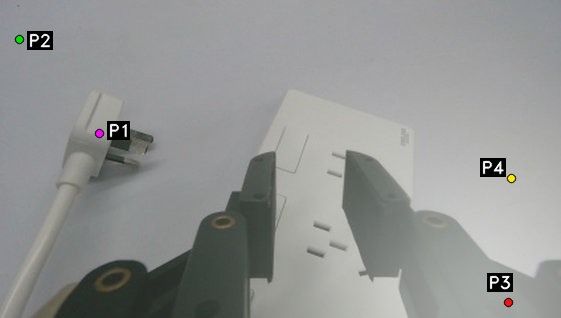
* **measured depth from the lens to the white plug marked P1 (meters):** 0.135
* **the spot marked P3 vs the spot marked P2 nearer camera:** spot marked P3
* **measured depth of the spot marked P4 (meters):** 0.202
